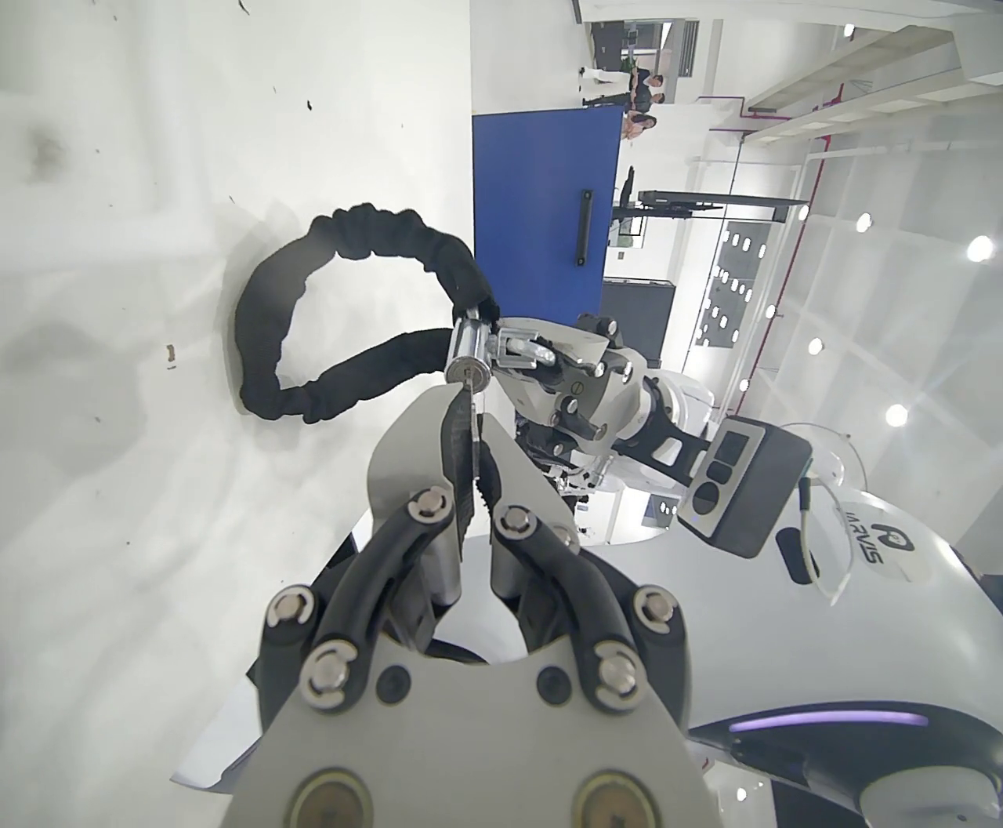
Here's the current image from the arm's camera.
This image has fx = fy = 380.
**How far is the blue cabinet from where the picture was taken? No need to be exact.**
715 mm.

